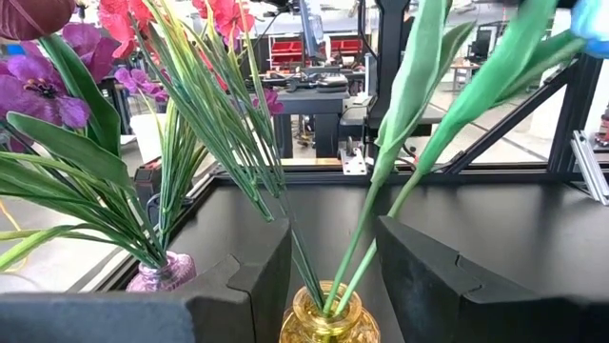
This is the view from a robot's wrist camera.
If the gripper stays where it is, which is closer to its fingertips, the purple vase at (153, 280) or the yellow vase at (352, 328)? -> yellow vase
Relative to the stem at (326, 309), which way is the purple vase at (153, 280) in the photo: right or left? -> left
